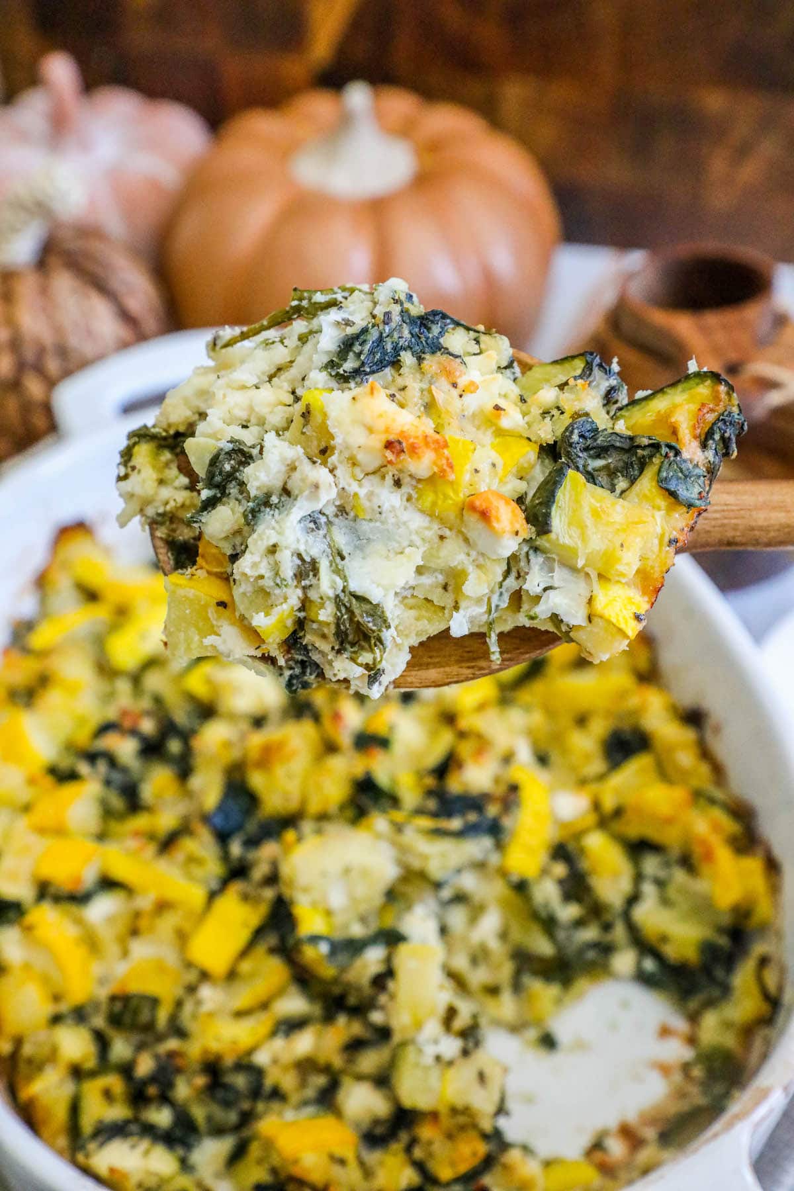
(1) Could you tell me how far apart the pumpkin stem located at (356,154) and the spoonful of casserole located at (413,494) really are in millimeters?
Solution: About 264mm
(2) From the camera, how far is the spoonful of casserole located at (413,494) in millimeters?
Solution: About 288mm
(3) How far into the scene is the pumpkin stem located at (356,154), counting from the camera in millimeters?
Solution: About 518mm
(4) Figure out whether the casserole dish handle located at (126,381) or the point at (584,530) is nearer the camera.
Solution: The point at (584,530)
